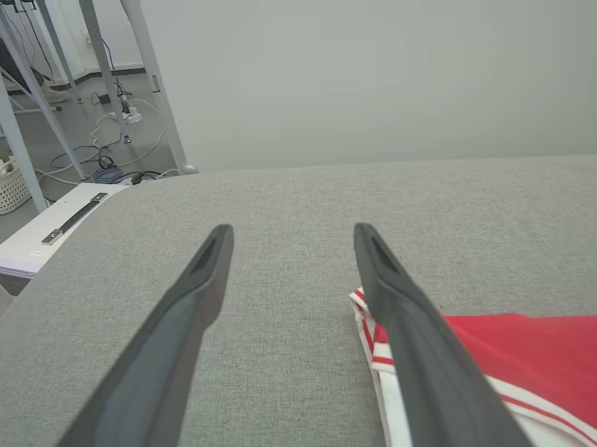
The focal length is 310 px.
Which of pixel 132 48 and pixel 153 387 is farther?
pixel 132 48

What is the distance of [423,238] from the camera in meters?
0.318

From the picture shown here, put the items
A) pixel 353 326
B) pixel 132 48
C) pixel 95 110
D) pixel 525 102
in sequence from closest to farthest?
pixel 353 326 < pixel 525 102 < pixel 95 110 < pixel 132 48

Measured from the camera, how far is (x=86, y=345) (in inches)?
9.89

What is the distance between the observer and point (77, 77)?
229.0 cm

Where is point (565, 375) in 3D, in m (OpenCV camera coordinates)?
(0.176, 0.101, 0.204)

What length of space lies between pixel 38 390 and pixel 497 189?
0.513m

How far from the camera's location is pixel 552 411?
18.0cm

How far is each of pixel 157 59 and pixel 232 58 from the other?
154 millimetres

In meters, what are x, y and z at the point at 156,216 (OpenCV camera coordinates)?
(-0.186, -0.009, 0.384)

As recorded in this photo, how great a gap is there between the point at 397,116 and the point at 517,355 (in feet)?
1.775

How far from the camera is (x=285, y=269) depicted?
0.298 metres

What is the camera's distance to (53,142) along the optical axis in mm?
1574

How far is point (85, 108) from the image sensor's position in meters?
1.997

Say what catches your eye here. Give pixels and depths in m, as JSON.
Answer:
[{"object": "cloth", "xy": [536, 354], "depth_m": 0.219}]

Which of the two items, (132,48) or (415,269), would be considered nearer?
(415,269)

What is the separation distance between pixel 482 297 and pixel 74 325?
365 mm

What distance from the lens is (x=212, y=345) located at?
0.800ft
